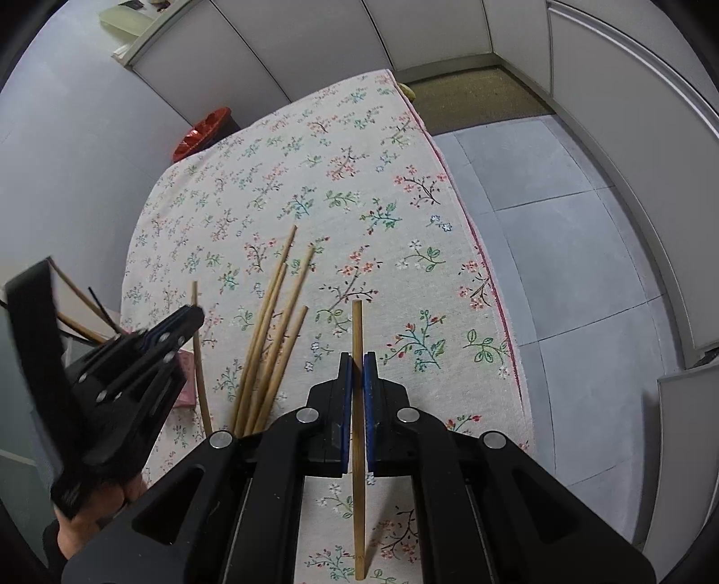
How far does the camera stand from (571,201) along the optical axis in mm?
480

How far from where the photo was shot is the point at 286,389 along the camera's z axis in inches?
9.34

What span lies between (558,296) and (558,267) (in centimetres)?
6.1

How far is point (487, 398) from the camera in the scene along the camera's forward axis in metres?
0.170

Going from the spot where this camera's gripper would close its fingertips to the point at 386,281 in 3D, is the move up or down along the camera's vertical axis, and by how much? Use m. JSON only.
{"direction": "up", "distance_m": 0.047}

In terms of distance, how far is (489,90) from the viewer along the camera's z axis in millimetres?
689

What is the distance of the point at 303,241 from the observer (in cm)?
29.3

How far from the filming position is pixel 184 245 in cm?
40.0

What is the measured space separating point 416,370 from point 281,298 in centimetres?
15.4

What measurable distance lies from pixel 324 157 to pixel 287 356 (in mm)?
250

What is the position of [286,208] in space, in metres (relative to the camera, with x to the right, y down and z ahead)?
(-0.091, -0.105, 0.323)

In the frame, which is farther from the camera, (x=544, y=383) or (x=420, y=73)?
(x=420, y=73)

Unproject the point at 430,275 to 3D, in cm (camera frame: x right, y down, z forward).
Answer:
(5.8, -1.5, 22.0)

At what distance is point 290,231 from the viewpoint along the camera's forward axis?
30.3 centimetres

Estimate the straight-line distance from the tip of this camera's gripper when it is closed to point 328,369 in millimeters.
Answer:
107

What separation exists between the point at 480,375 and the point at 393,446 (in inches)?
5.24

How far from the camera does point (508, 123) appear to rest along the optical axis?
2.017ft

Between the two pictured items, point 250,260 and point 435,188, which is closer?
point 435,188

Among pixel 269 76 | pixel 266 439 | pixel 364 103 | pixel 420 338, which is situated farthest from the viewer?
pixel 269 76

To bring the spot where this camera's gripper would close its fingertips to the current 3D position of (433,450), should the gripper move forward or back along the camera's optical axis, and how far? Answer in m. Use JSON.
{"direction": "back", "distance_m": 0.067}

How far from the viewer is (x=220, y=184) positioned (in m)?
0.419

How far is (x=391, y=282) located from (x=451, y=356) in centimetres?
8.0

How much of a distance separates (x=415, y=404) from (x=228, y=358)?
0.684ft

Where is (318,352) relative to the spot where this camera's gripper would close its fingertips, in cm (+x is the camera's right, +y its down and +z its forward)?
(-3.7, 1.5, 10.8)

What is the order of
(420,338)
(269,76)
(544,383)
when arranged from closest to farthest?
(420,338), (544,383), (269,76)

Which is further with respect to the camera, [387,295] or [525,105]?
[525,105]

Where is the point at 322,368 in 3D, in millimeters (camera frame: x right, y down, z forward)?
(-31, 64, 231)
